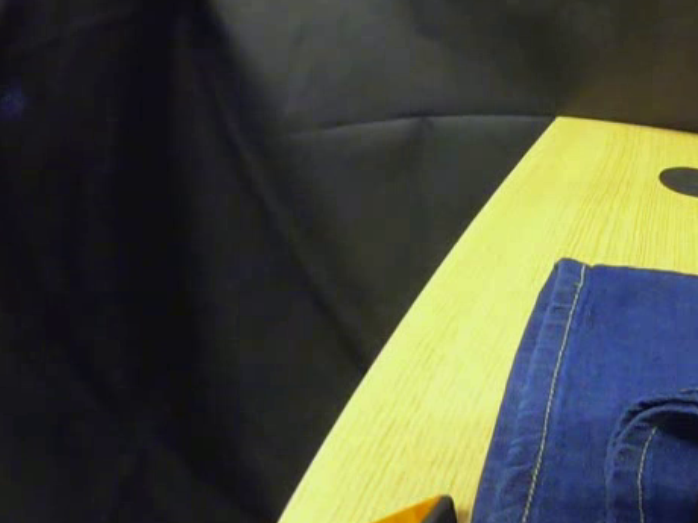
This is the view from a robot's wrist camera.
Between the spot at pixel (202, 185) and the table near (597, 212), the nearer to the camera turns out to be the table near (597, 212).
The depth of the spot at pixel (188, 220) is fifty-seven centimetres.
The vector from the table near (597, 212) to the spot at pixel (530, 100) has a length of twenty-two centimetres.
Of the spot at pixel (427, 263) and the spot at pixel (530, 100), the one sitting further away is the spot at pixel (427, 263).
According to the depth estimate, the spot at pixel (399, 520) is thirteen centimetres from the camera.
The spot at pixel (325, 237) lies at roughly sixty-three centimetres from the camera.
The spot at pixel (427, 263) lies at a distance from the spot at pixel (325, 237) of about fourteen centimetres.
